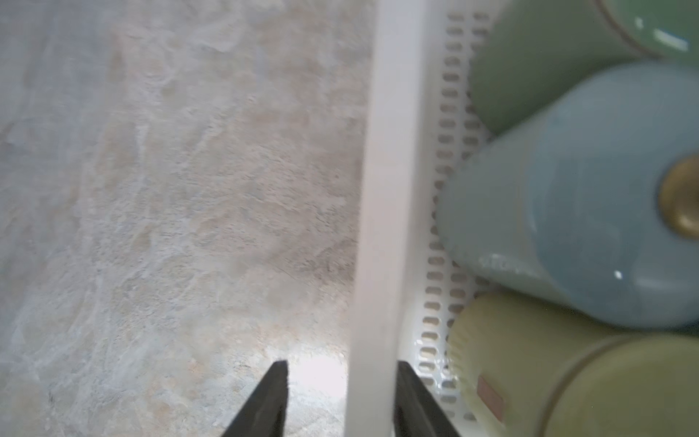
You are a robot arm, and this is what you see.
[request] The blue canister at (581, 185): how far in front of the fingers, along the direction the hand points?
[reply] 1.4 centimeters
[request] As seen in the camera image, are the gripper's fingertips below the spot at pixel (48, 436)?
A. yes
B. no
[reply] B
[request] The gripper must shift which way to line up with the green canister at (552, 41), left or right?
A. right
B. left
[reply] A
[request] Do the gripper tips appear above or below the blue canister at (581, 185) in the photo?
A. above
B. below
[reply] B
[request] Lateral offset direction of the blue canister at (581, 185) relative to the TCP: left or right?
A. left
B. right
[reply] B
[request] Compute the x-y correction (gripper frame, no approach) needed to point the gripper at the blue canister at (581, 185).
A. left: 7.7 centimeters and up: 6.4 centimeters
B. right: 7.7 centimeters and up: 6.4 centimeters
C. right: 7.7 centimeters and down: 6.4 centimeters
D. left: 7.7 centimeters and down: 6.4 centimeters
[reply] B
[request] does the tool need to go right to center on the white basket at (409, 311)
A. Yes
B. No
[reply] A
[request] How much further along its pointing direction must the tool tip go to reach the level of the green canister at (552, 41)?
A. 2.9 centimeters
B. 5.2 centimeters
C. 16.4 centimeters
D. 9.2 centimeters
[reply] B
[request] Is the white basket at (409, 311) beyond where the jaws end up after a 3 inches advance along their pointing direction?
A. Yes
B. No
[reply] B
